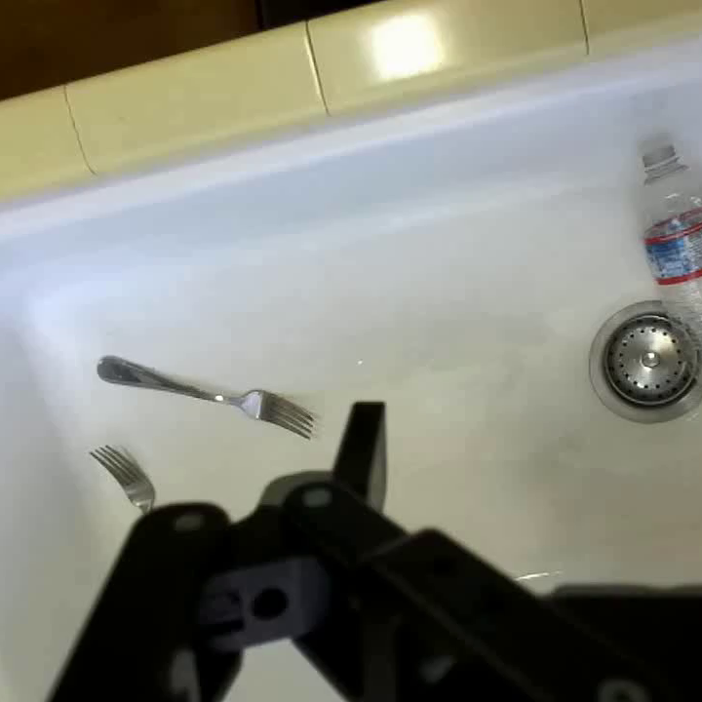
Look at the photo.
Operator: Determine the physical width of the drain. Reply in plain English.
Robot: My estimate is 9.5 cm.
